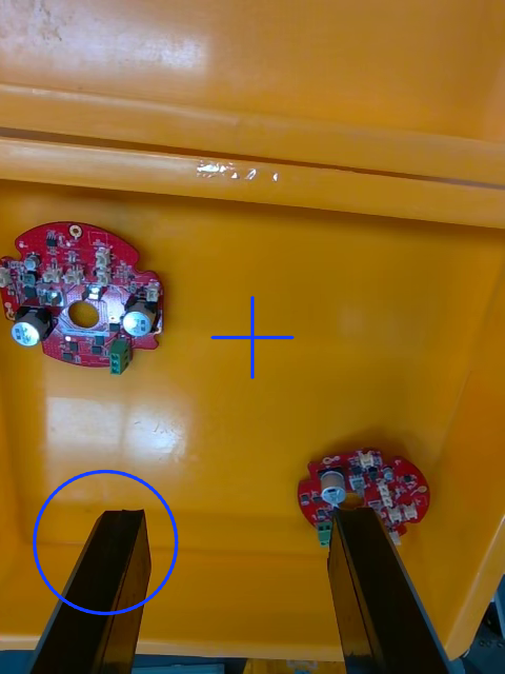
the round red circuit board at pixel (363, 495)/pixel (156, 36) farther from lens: the round red circuit board at pixel (363, 495)
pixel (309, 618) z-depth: 287 mm
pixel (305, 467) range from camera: 293 mm
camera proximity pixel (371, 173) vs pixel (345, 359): pixel (371, 173)
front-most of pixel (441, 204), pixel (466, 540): pixel (441, 204)
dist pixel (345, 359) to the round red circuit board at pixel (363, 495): 103 mm
